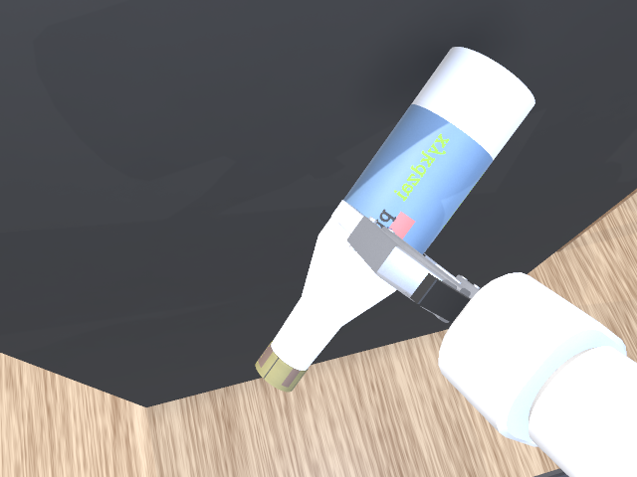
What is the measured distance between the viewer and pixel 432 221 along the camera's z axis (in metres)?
0.313

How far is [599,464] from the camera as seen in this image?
7.32 inches

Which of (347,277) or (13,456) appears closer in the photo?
(347,277)

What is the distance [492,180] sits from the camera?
54.4 cm

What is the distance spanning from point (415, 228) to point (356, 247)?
0.064 meters

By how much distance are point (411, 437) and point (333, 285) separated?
1.092m

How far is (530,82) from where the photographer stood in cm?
39.1

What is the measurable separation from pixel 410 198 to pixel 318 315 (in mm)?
91

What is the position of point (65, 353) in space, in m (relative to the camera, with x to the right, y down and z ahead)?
(-0.330, 0.150, 0.706)

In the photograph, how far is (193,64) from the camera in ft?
0.937

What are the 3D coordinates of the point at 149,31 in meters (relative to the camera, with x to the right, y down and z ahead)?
(-0.080, -0.099, 0.258)

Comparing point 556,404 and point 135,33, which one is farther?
point 135,33

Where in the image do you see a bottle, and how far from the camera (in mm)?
(402, 199), 306 mm

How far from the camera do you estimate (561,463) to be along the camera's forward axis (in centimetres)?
20.3

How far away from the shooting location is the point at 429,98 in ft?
1.016

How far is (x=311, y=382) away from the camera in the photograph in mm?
1331

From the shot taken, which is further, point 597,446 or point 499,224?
point 499,224

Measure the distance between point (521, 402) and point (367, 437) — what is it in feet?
3.794
